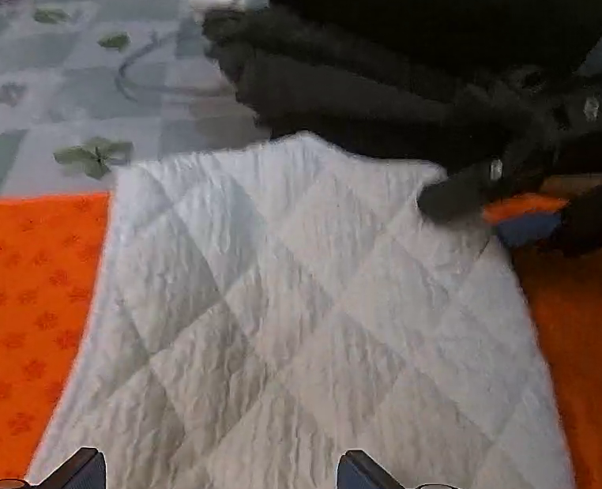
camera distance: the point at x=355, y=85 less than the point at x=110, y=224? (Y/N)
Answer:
N.
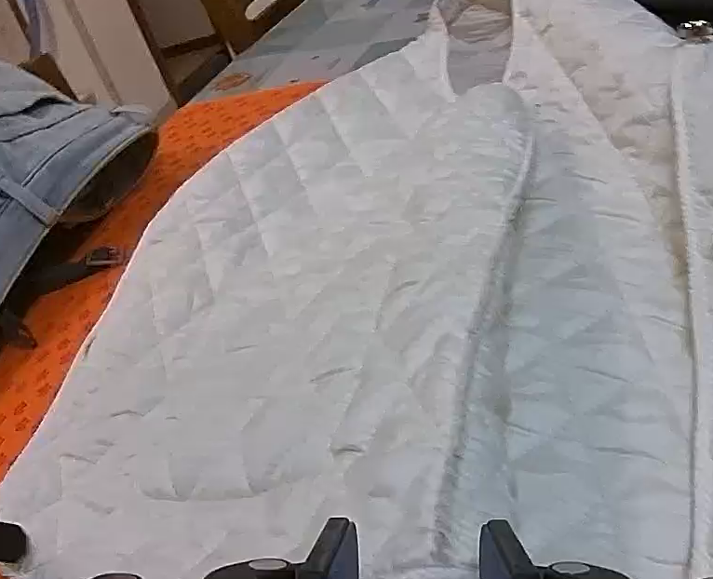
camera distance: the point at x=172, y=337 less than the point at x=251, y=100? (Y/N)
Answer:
Y.
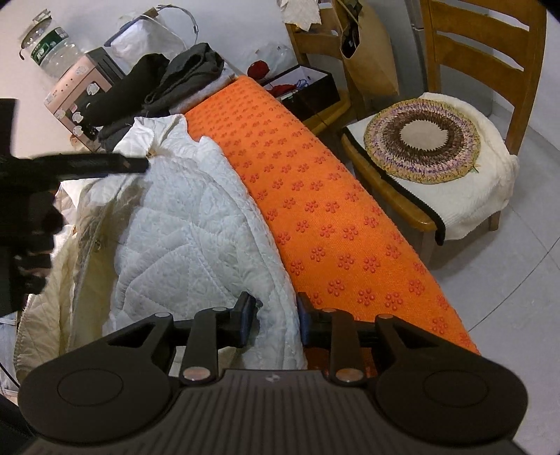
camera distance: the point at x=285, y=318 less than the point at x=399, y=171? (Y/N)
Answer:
Y.
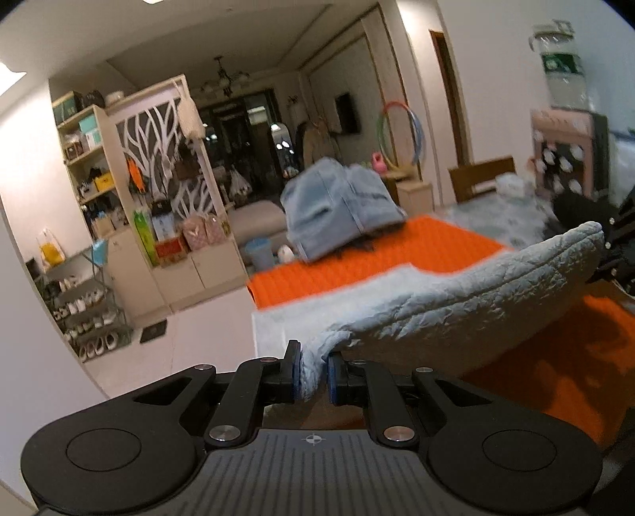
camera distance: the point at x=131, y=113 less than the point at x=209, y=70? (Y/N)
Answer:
Y.
